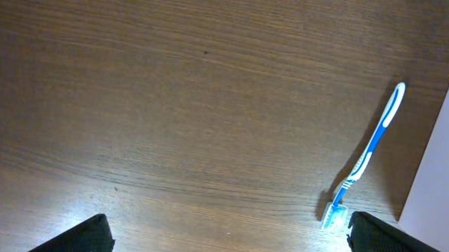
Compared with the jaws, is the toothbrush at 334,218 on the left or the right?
right
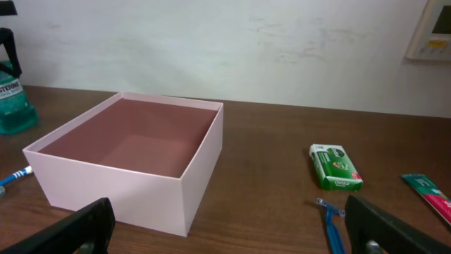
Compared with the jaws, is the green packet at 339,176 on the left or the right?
right
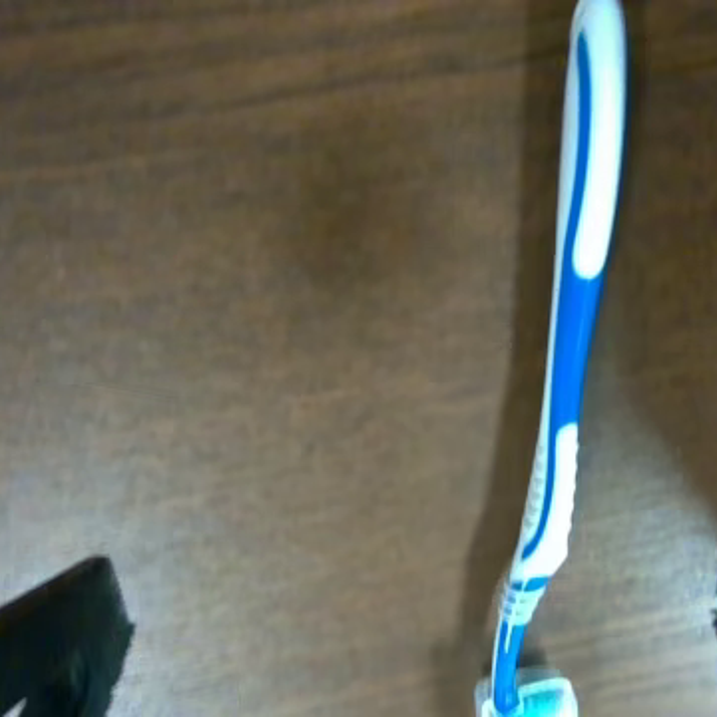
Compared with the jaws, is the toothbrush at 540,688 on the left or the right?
right
